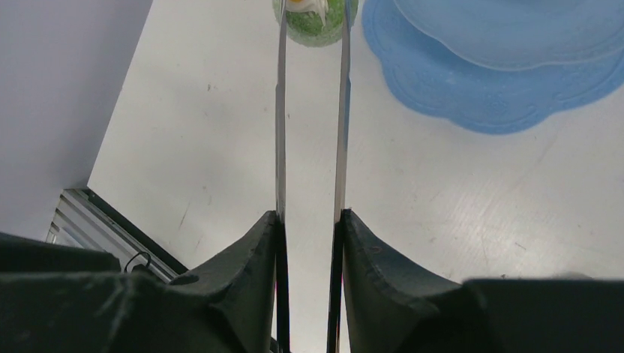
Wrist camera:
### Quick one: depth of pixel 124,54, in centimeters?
51.5 centimeters

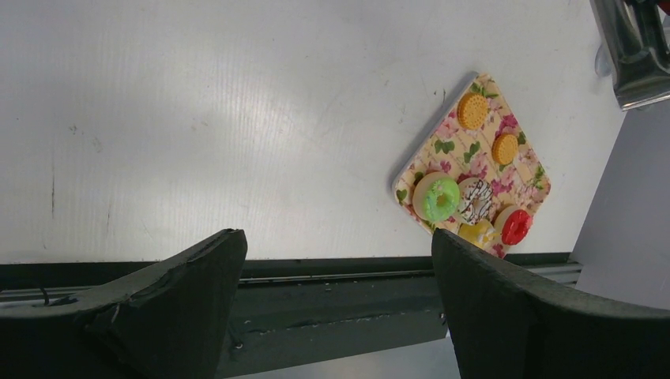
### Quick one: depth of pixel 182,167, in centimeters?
33.1 centimeters

